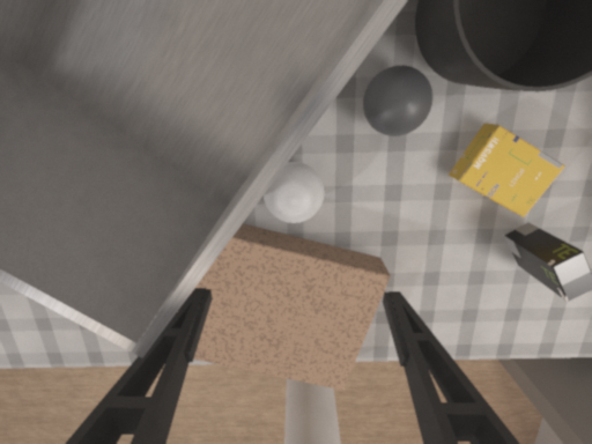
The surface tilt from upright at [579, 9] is 5 deg.
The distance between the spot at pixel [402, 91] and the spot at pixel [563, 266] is 6 inches.
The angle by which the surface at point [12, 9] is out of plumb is 0 deg.
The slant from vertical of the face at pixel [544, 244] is 0 deg.
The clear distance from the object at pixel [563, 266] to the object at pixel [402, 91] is 4 inches.
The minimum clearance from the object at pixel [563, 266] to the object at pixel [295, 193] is 6 inches.
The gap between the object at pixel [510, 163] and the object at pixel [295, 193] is 3 inches.
